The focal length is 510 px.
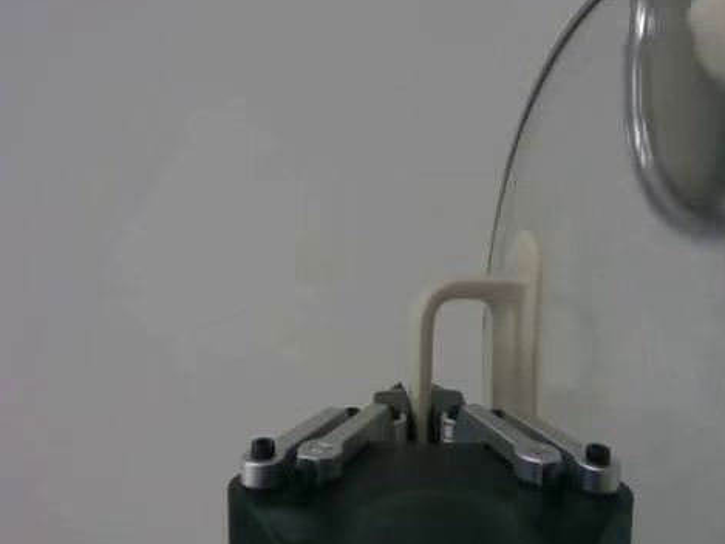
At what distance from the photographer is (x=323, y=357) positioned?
53.9 centimetres

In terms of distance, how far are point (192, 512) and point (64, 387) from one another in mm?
204

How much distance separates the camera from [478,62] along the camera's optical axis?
0.50 metres

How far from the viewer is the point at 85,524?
0.60 m

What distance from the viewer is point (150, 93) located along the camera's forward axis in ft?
1.84

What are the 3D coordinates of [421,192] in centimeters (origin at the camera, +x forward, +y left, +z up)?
(51.5, -6.1, 8.1)

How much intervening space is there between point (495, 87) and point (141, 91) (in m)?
0.38

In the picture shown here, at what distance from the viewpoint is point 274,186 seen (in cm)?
54.0

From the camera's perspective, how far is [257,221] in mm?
546

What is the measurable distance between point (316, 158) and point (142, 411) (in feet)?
1.11

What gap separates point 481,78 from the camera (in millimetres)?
498

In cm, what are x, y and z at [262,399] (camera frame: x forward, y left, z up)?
(55.3, 10.6, -13.6)

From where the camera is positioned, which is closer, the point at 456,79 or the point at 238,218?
the point at 456,79

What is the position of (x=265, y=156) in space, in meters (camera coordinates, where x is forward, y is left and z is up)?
(0.540, 0.101, 0.121)

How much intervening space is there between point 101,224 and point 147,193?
6.6 cm

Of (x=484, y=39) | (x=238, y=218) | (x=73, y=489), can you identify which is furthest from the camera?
(x=73, y=489)

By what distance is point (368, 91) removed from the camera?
1.689ft

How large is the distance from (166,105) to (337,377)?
1.131 ft

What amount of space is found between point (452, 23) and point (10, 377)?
24.71 inches

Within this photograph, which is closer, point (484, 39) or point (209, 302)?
point (484, 39)

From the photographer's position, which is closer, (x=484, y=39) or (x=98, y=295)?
(x=484, y=39)

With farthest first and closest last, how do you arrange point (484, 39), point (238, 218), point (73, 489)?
point (73, 489) → point (238, 218) → point (484, 39)

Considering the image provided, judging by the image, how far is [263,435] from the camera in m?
0.55
